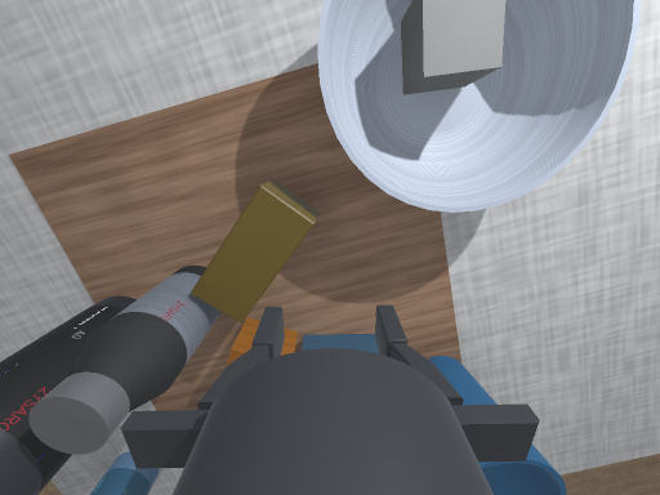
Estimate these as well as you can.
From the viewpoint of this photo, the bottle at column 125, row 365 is 0.125 m away.
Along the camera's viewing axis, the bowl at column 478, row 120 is 0.182 m out.
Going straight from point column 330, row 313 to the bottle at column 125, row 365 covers 0.139 m.
